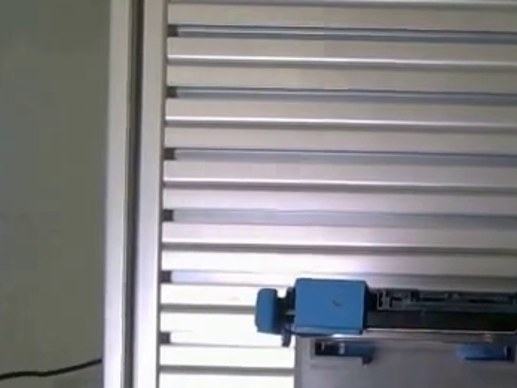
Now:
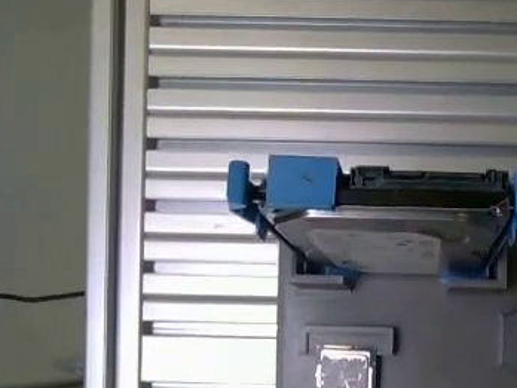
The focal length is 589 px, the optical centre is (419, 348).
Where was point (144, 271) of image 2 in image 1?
[161, 342]
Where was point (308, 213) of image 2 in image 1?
[335, 335]
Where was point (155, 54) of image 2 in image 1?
[171, 125]
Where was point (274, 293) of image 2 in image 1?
[290, 364]
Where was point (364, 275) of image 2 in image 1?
[382, 350]
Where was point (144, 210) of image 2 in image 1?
[160, 282]
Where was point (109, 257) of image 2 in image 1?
[125, 329]
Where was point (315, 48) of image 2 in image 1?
[331, 119]
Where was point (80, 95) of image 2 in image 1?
[86, 118]
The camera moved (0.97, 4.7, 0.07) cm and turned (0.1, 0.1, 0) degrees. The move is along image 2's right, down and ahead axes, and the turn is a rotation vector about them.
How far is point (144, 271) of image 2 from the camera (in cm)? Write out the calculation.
Match in image 1: (161, 342)
Lens distortion: small
With the camera's turn undone = (161, 342) rotated by (-0.1, -0.1, 0) degrees = (160, 343)
Parallax in y = 343 - 271 = 72 px
Pixels from centre = 343 - 348 = -5 px
Depth = (focal length * move down - pixels from centre * move ahead) / parallax = (589 * 4.7 - (-5) * 0.07) / 72 = (2768.3 - (-0.35)) / 72 = 2768.65 / 72 = 38.5 cm
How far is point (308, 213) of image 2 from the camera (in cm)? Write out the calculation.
Match in image 1: (335, 335)
Lens distortion: small
With the camera's turn undone = (335, 335) rotated by (-0.1, -0.1, 0) degrees = (334, 336)
Parallax in y = 336 - 213 = 123 px
Pixels from centre = 336 - 348 = -12 px
Depth = (focal length * move down - pixels from centre * move ahead) / parallax = (589 * 4.7 - (-12) * 0.07) / 123 = (2768.3 - (-0.84)) / 123 = 2769.14 / 123 = 22.5 cm
